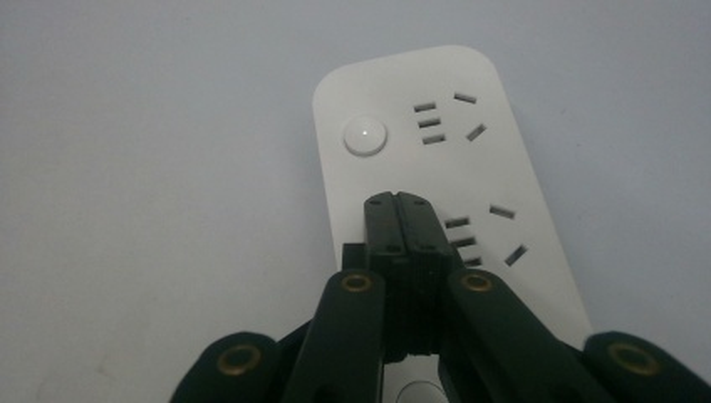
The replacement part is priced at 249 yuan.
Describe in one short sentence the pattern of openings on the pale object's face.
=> It has groups of short dark slots, some parallel and some angled.
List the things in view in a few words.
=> White power strip, black gripper, pale surface
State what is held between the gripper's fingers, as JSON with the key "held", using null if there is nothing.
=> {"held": null}
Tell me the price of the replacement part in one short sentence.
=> The replacement part costs 249 yuan.
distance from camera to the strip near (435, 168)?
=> 113 mm
